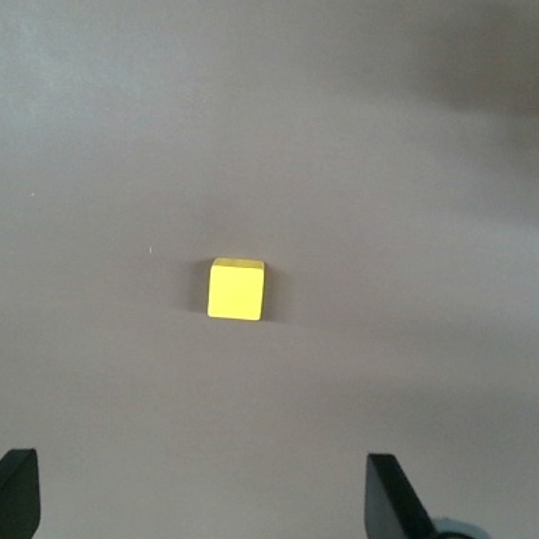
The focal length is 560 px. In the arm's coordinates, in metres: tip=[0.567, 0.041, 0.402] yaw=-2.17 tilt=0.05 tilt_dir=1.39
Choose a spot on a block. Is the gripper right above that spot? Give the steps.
Block: pixel (238, 291)
Where the gripper would land: (247, 276)
Offset right in the picture ≈ -0.009 m
Offset up in the picture ≈ -0.015 m
Picture right, in the arm's axes = (cos(yaw), sin(yaw)) = (cos(-2.17), sin(-2.17)) = (-0.564, -0.826)
Picture up, in the arm's axes = (-sin(yaw), cos(yaw)) = (0.826, -0.564)
Move = offset right × picture right + offset up × picture up = -0.009 × (-0.564, -0.826) + (-0.015) × (0.826, -0.564) = (-0.007, 0.016) m
Goal = tip + move = (0.567, 0.041) + (-0.007, 0.016) = (0.560, 0.057) m
Length of the move = √((-0.007)² + 0.016²) = 0.017 m
Lined up (within 0.02 m)? 0.017 < 0.02, so yes
